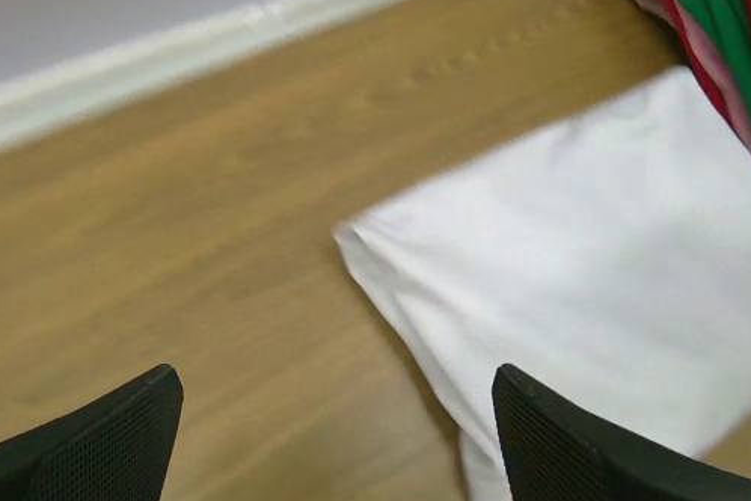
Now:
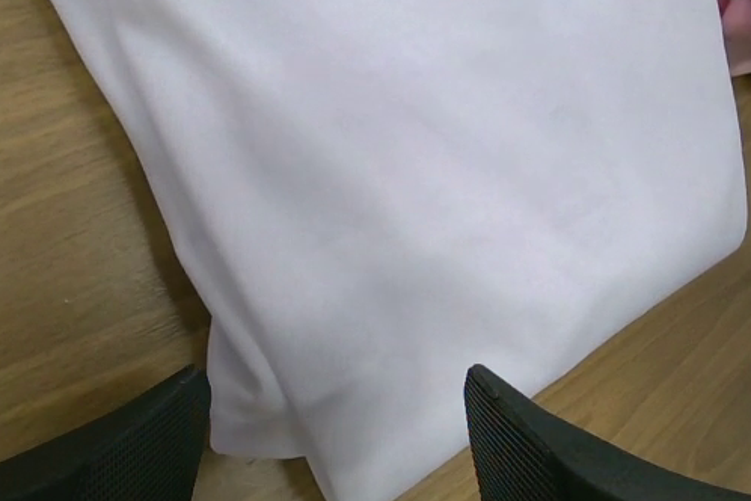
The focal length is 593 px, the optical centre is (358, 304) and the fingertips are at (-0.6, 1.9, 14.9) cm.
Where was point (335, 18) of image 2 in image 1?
[501, 262]
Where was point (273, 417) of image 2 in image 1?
[502, 477]
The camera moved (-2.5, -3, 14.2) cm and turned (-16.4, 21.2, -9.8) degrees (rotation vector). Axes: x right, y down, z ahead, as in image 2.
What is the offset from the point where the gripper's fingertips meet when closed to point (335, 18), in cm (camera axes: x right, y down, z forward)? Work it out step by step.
Match in image 1: (501, 262)
Lens distortion: small
Corrected for the turn = (501, 262) rotated by (16.4, -21.2, 9.8) degrees = (300, 92)
Parallax in y = 92 - 18 = 74 px
Pixels from centre = 92 - 304 = -212 px
Depth = (focal length × move down - pixels from centre × move ahead) / parallax = (593 × (-3) - (-212) × 14.2) / 74 = (-1779 - (-3010.4)) / 74 = 1231.4 / 74 = 16.6 cm
Right of the camera = (x - centre x) × depth / focal length = (335 - 358) × 16.6 / 593 = -0.6 cm
Down from the camera = (y - centre y) × depth / focal length = (18 - 304) × 16.6 / 593 = -8.0 cm
Offset = (right, down, depth) - fingertips = (-0.6, -8.0, 16.6) - (-0.6, 1.9, 14.9) = (0.0, -9.9, 1.7) cm
Between the fingers? no
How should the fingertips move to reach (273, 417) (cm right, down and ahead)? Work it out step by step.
Match in image 1: (502, 477)
Lens distortion: small
Corrected for the turn = (502, 477) rotated by (16.4, -21.2, 9.8) degrees = (262, 303)
Parallax in y = 303 - 417 = -114 px
Pixels from centre = 303 - 304 = -1 px
Depth = (focal length × move down - pixels from centre × move ahead) / parallax = (593 × (-3) - (-1) × 14.2) / (-114) = (-1779 - (-14.2)) / (-114) = -1764.8 / (-114) = 15.5 cm
Right of the camera = (x - centre x) × depth / focal length = (273 - 358) × 15.5 / 593 = -2.2 cm
Down from the camera = (y - centre y) × depth / focal length = (417 - 304) × 15.5 / 593 = 3.0 cm
Offset = (right, down, depth) - fingertips = (-2.2, 3.0, 15.5) - (-0.6, 1.9, 14.9) = (-1.6, 1.1, 0.6) cm
Between the fingers? maybe
